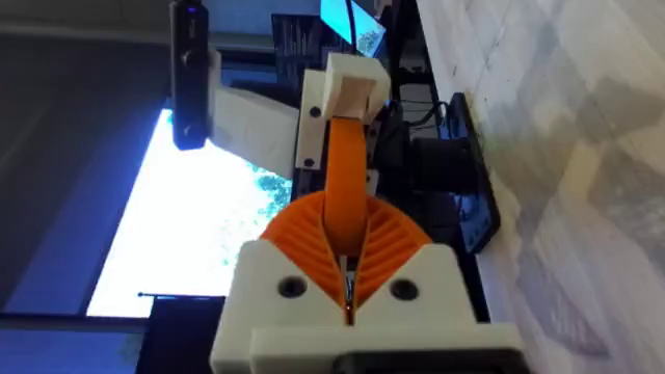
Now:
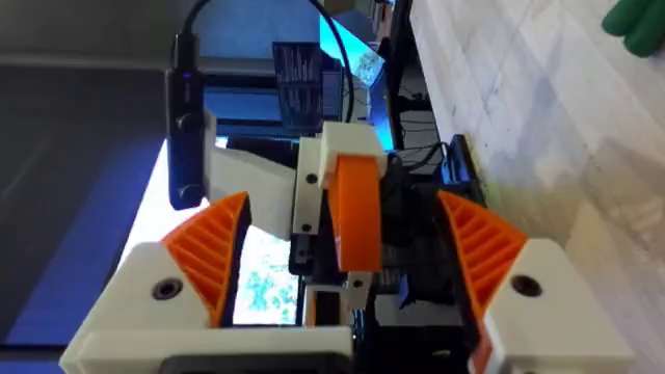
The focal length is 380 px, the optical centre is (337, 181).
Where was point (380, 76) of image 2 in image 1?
[381, 45]
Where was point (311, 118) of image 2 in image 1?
hidden
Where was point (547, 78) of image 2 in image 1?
[550, 24]
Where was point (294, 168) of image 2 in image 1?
[298, 106]
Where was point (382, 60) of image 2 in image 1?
[383, 30]
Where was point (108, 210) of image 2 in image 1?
[105, 183]
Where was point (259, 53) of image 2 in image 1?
[257, 28]
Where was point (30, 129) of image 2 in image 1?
[25, 100]
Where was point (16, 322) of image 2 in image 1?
[14, 291]
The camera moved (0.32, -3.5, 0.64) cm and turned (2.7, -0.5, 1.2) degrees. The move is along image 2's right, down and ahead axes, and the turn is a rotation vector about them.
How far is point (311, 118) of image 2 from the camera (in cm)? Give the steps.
Match in image 1: hidden, so can't triangulate
Depth by eye ~ 220.0 cm
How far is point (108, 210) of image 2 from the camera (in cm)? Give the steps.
Match in image 1: (105, 183)
Lens distortion: small
Without the rotation = (105, 183) rotated by (-2.7, 0.5, -1.2) degrees = (109, 206)
Parallax in y = 206 - 210 = -4 px, too small to triangulate
Depth by eye ~ 282.8 cm
